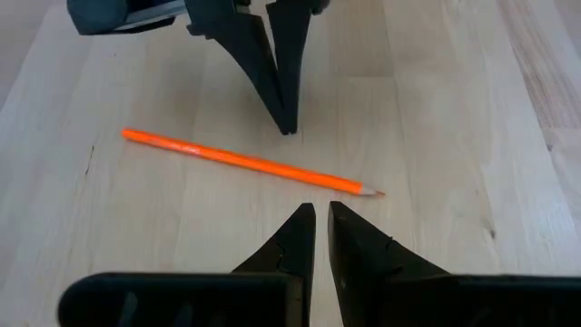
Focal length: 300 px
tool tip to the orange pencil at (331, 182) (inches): 3.0
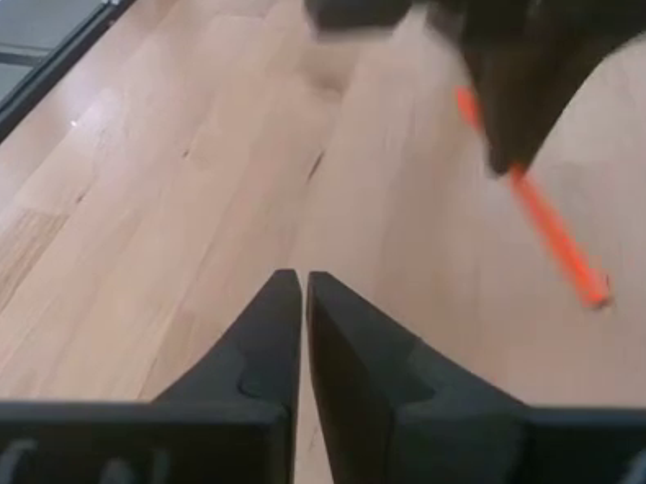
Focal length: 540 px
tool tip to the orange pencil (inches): 8.9
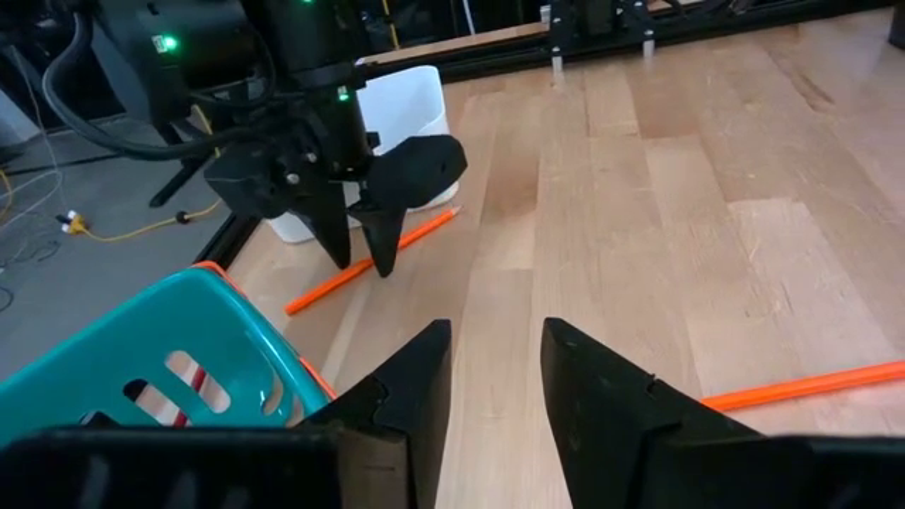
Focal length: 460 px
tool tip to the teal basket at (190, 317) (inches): 9.8
